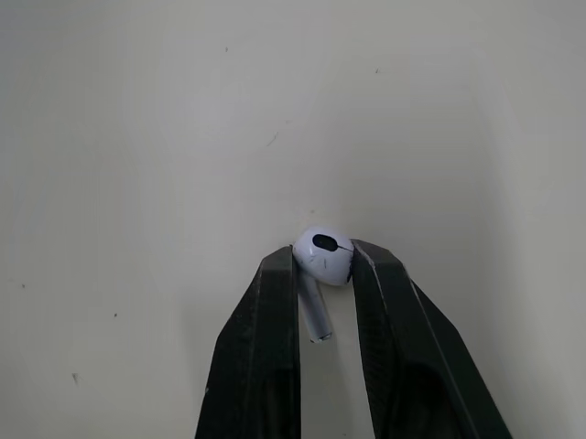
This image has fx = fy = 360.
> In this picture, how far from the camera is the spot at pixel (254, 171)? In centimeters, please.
11 centimeters
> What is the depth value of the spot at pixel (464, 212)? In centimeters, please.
10 centimeters
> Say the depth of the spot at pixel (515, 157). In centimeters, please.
10 centimeters
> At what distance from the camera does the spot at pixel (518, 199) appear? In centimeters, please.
10 centimeters
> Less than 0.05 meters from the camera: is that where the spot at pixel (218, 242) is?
No
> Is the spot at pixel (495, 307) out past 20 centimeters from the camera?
No
